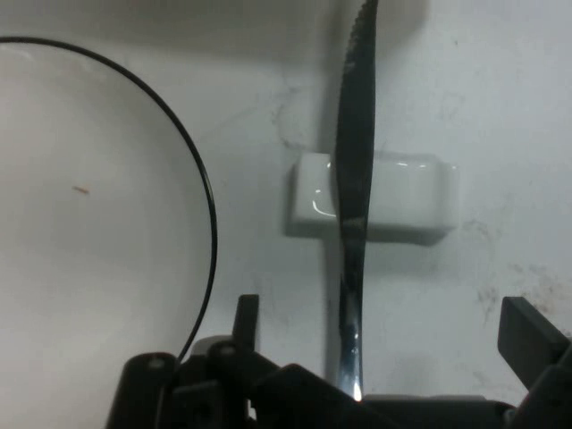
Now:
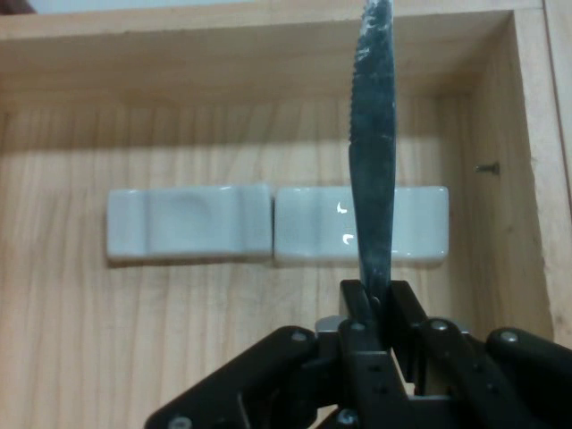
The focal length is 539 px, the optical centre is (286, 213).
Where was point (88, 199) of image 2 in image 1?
out of view
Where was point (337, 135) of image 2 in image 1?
out of view
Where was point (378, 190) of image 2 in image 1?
moved
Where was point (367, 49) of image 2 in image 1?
moved
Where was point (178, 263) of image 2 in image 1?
out of view
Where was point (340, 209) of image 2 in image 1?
out of view
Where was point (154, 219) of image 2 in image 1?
out of view
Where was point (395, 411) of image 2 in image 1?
on the gripper
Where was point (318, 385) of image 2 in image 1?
moved
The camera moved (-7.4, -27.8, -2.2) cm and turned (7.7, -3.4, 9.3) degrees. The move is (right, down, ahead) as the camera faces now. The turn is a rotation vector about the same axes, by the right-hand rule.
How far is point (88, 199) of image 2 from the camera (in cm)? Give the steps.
Match in image 1: out of view, so can't triangulate
Depth ≈ 37.7 cm
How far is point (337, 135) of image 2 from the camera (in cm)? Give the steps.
Match in image 1: out of view, so can't triangulate
Depth ≈ 37.6 cm
